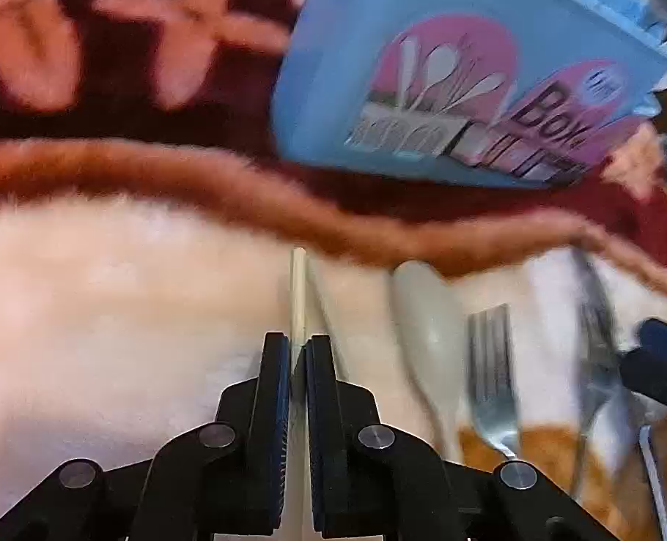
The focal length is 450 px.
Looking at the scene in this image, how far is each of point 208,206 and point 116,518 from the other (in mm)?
108

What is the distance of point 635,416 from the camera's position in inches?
7.30

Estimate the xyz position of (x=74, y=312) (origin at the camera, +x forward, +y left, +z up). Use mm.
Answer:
(118, 76, -14)

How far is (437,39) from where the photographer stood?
0.124 m

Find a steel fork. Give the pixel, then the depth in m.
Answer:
(492,373), 0.159 m

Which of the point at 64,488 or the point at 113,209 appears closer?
the point at 64,488

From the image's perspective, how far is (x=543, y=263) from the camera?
199mm

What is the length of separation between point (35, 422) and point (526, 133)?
0.207 meters

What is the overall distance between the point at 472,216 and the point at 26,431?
188mm

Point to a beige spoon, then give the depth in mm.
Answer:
(426, 322), 155 mm

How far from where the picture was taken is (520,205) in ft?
0.693

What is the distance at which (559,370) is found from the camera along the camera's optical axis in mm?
177

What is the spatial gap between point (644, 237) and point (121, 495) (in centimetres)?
31.0

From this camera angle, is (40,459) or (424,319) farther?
(424,319)

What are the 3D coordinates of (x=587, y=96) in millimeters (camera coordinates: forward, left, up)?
(156, -107, 69)

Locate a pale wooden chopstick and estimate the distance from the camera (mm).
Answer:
(297, 293), 143 mm

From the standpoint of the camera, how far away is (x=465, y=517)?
0.069 meters

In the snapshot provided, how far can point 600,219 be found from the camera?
0.774 ft

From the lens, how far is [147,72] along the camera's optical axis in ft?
0.547

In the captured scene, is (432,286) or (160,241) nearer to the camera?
(160,241)
